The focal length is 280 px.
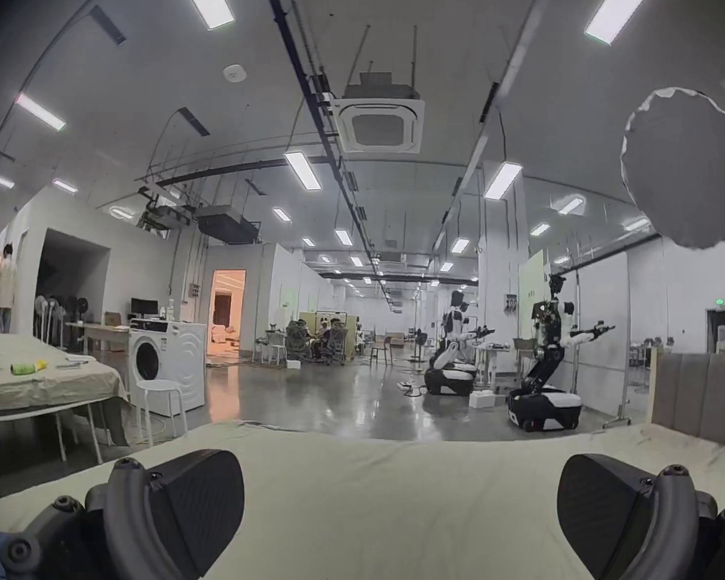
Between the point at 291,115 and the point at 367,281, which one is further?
the point at 367,281

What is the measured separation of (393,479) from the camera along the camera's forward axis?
63.8 cm

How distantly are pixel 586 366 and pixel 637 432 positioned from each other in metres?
2.433

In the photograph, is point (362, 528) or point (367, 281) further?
point (367, 281)

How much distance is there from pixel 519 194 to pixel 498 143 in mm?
1451

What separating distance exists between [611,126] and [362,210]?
7.274 metres

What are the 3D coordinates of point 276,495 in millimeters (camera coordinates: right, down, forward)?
(-218, 464, 519)

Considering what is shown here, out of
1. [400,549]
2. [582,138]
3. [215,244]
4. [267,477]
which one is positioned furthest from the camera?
[215,244]

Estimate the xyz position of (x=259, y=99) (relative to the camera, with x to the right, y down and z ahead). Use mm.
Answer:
(-2191, -3872, 4737)

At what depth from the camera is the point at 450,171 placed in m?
6.896

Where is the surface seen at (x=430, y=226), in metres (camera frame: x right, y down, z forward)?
(2.153, -2.061, 8.767)

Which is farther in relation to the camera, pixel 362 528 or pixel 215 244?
pixel 215 244

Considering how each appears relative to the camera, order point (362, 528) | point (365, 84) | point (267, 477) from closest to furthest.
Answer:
point (362, 528)
point (267, 477)
point (365, 84)

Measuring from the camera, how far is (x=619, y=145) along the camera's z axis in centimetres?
394.8

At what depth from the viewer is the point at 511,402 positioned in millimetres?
2311

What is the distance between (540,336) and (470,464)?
91.71 inches

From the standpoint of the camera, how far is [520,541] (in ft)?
1.043

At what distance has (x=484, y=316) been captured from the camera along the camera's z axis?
19.545 ft

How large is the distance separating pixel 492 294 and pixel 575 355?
3.258 metres

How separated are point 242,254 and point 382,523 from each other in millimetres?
8063

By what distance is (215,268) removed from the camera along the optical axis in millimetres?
7543

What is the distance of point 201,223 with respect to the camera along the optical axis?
6.340 metres

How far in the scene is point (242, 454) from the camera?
0.724 m
